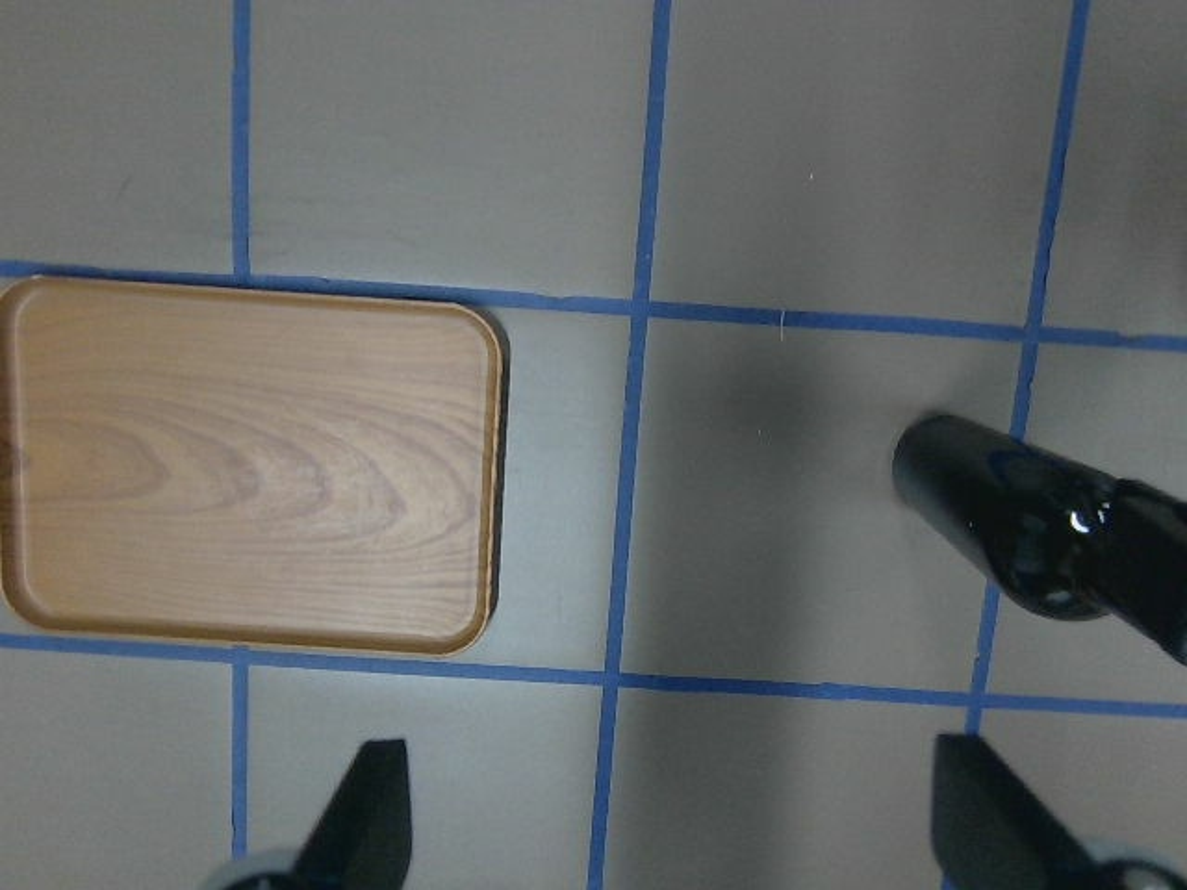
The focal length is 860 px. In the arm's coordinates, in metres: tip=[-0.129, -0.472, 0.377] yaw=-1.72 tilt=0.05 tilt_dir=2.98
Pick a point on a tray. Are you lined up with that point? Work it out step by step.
Tray: pixel (242, 464)
Where the gripper would land: (619, 448)
Gap right in the picture ≈ -0.235 m
Gap up in the picture ≈ -0.008 m
Picture right, in the arm's axes = (cos(yaw), sin(yaw)) = (cos(-1.72), sin(-1.72)) = (-0.149, -0.989)
Picture up, in the arm's axes = (-sin(yaw), cos(yaw)) = (0.989, -0.149)
Move = gap right × picture right + gap up × picture up = -0.235 × (-0.149, -0.989) + (-0.008) × (0.989, -0.149) = (0.027, 0.234) m
Goal = tip + move = (-0.129, -0.472) + (0.027, 0.234) = (-0.102, -0.238) m
Distance to move = √(0.027² + 0.234²) = 0.236 m
Lined up (within 0.02 m)? 0.236 ≥ 0.02, so no
